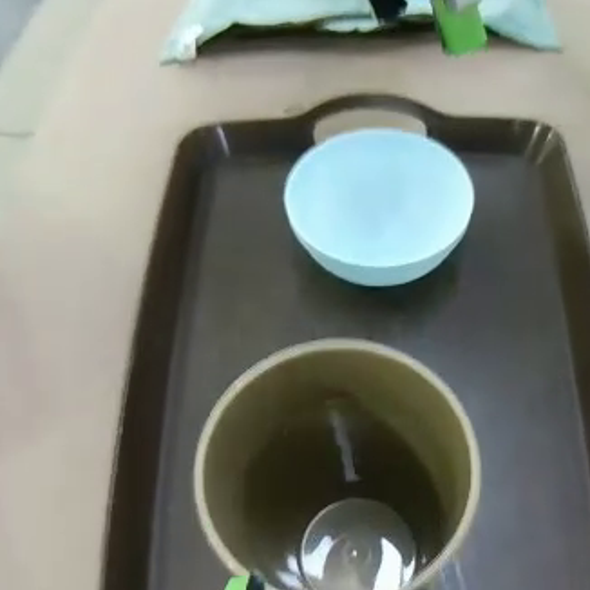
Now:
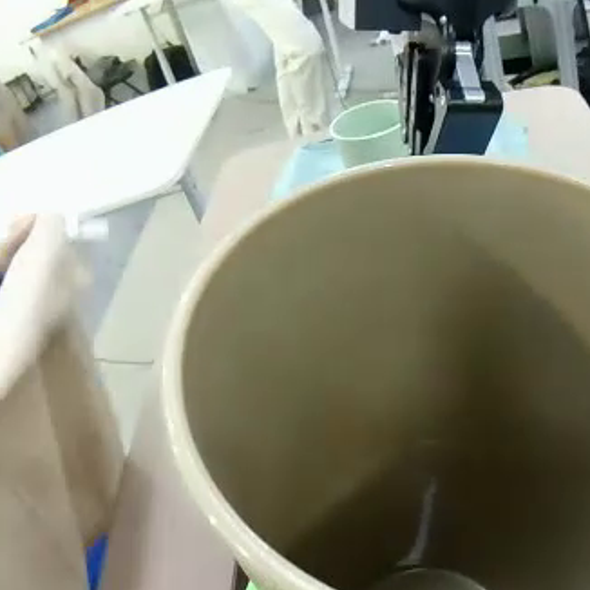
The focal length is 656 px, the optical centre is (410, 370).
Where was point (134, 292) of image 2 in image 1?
[24, 66]
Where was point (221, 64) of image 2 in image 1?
out of view
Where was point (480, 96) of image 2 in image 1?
out of view
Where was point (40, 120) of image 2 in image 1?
out of view
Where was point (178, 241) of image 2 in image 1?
[77, 17]
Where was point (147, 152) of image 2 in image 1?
out of view
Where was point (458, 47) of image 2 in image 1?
out of view
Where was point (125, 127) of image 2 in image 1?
out of view
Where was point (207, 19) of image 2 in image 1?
out of view
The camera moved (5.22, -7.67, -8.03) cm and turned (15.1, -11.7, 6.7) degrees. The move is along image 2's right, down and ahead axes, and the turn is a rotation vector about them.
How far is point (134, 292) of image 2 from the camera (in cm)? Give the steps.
Match in image 1: (24, 66)
Lens distortion: too large to triangulate
Depth ≈ 244.3 cm
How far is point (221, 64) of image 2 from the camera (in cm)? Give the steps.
Match in image 1: out of view, so can't triangulate
Depth ≈ 363.8 cm
